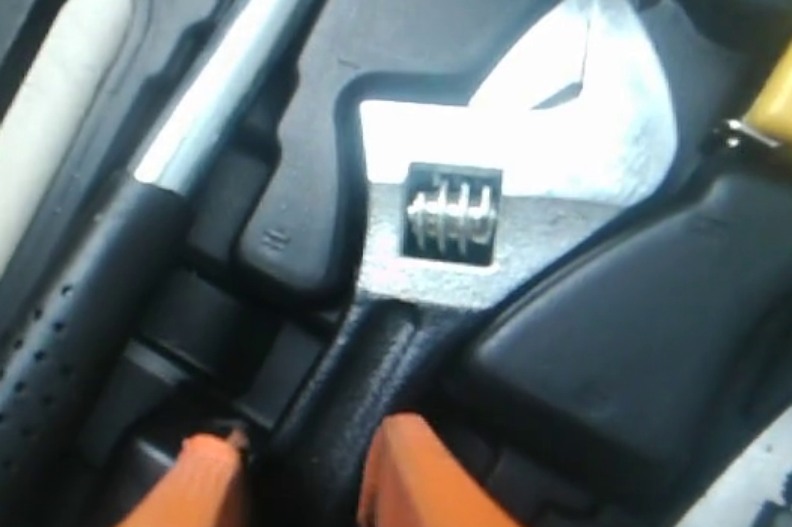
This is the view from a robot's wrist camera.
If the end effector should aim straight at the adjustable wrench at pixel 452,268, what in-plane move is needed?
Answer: Needs 2.3 cm right and 3.0 cm up to point at the adjustable wrench at pixel 452,268.
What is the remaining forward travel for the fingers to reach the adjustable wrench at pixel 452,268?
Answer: Looks like 1.4 cm.
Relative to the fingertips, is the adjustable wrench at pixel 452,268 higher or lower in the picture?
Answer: In the picture, the adjustable wrench at pixel 452,268 appears higher than the fingertips.
